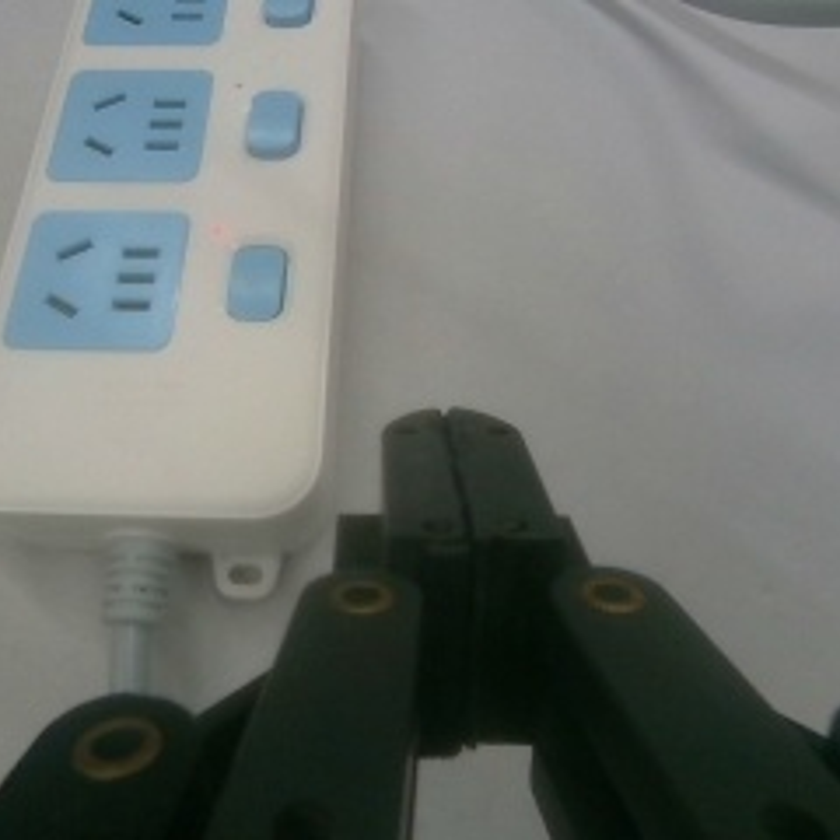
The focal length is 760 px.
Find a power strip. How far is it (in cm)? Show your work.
Location: (162, 264)
Opposite edges: (3, 279), (335, 302)
Apparent size = sqrt((335 - 3)**2 + (302 - 279)**2) = 333 px
Physical size ~ 6.9 cm
Depth = focal length * physical size / apparent size = 760 * 6.9 / 333 = 15.7 cm
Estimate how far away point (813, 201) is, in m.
0.20
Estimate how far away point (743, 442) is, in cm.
17.3
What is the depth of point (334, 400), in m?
0.16
